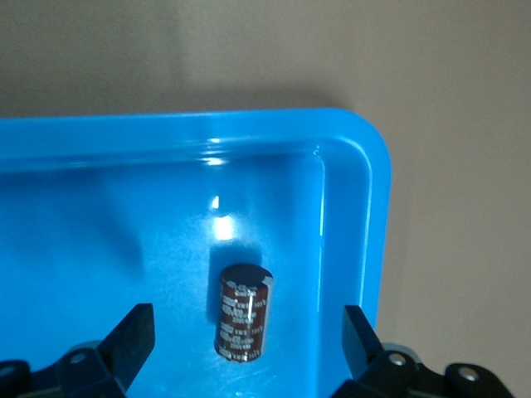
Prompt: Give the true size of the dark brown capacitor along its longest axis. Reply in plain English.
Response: close to 2.1 inches

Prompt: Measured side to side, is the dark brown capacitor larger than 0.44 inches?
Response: Yes

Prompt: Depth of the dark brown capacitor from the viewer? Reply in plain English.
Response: About 6.5 inches from the camera.

